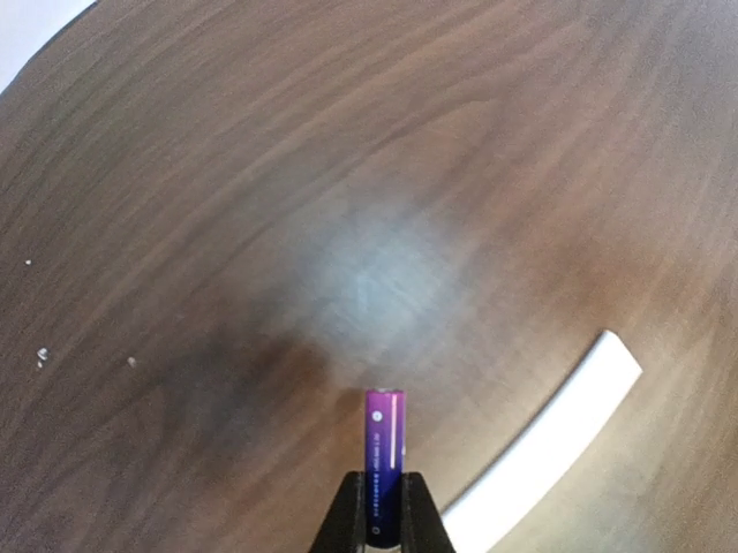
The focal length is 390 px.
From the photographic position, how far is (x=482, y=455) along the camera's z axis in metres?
0.155

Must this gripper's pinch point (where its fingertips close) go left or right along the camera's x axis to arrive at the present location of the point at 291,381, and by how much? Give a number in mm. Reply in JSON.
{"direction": "left", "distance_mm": 36}

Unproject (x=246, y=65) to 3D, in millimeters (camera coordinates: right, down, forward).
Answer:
(-67, -112, 166)

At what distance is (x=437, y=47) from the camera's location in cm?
17.8

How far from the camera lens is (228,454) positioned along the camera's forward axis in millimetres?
144

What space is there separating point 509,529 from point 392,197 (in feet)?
0.530

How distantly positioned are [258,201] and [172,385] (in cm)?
8.7

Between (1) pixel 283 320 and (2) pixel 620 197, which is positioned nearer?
(1) pixel 283 320

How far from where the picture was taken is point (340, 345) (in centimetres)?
15.5

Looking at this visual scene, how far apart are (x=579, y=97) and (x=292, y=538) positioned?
10.63 inches

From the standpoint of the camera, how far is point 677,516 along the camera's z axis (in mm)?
162

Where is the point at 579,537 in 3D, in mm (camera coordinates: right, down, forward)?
(104, 129, 154)

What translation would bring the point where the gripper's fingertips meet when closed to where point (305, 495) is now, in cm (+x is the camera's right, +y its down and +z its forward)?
(-3.2, 3.4, 5.2)

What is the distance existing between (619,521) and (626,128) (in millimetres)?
225

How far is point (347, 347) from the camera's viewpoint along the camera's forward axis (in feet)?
0.508

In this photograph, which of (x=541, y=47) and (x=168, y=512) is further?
(x=541, y=47)

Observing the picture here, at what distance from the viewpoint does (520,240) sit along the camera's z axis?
0.169 m

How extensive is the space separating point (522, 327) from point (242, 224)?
130 mm

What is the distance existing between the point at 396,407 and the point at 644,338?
0.509 ft

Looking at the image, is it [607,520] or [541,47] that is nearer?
[607,520]

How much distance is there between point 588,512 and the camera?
15.6 centimetres

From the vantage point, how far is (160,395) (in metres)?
0.144

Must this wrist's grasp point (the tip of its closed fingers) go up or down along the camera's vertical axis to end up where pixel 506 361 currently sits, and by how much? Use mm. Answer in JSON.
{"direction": "up", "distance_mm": 21}

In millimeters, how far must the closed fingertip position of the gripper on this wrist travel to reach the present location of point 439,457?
67

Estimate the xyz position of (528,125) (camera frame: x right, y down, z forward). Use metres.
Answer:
(0.077, -0.084, 0.177)
